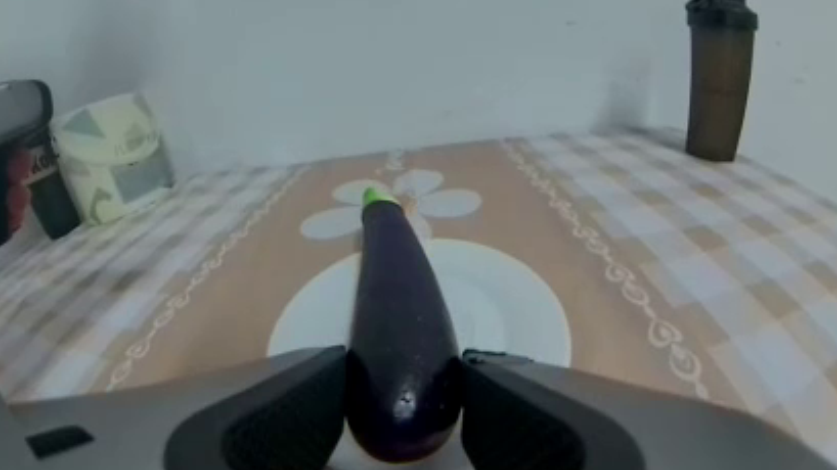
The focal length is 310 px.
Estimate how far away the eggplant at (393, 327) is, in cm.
11.7
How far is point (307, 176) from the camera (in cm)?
44.2
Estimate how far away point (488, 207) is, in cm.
28.8
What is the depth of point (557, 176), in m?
0.324
